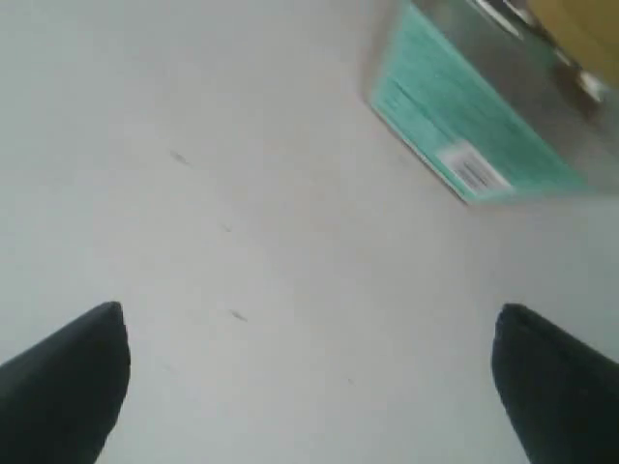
For the fingertips to be even with the jar seen at <464, 135>, the arm must advance 6.5 cm.
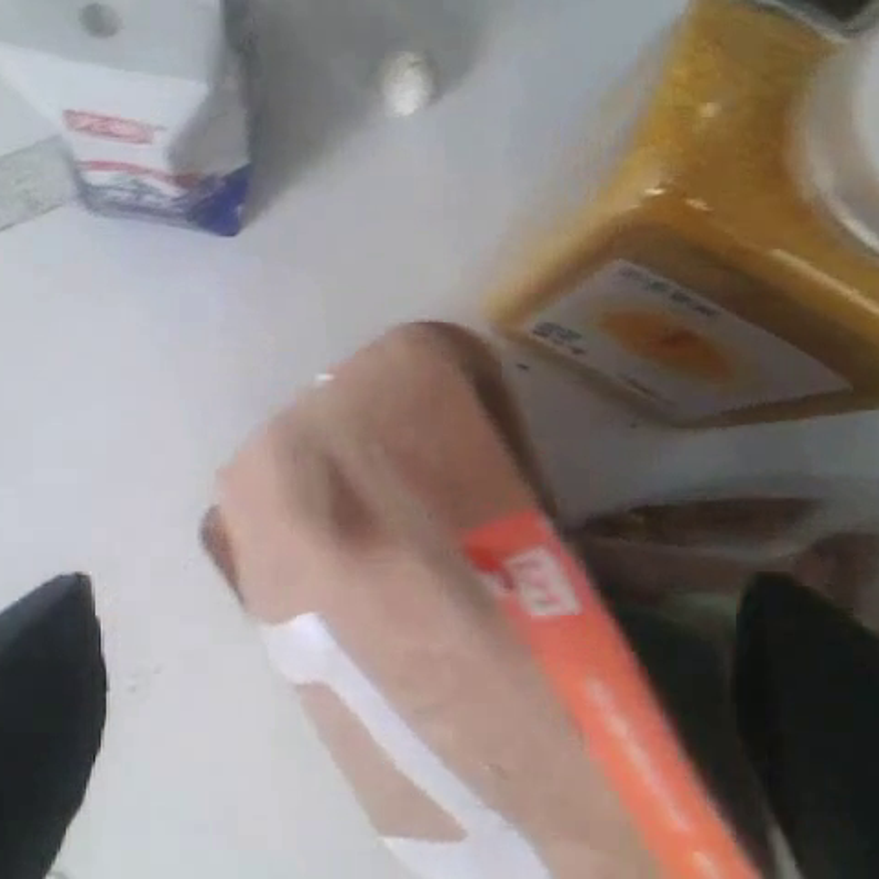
For the fingertips to be even with the bottle seen at <744, 240>, the arm must advance 7.0 cm.
